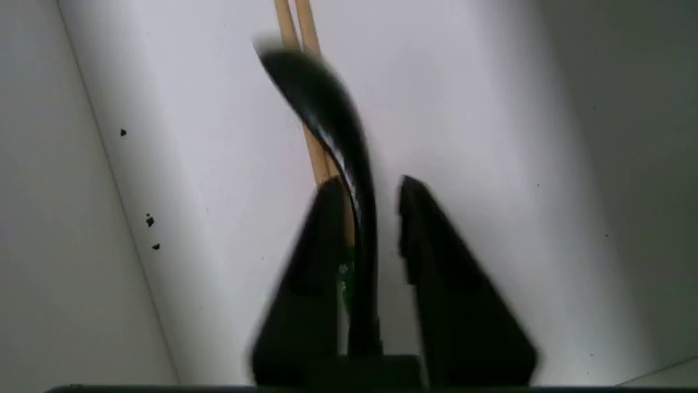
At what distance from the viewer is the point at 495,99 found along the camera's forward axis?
0.548ft

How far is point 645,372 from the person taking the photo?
0.17 meters

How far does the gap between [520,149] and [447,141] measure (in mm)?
34

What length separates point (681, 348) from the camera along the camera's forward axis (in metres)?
0.17

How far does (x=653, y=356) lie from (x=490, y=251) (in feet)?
0.30

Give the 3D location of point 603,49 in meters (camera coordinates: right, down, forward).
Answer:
(0.118, -0.067, 0.162)

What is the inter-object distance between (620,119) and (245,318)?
0.668ft

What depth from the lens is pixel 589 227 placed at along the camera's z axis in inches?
6.59

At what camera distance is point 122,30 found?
17.6 cm

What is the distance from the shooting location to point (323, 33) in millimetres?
170

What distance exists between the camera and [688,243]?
0.16 metres

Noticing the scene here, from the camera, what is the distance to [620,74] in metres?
0.16

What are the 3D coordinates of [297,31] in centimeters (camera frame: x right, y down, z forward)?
(-2.3, -7.6, 16.5)

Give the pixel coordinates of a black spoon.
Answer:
[322,104]

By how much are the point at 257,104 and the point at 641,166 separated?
18.2cm
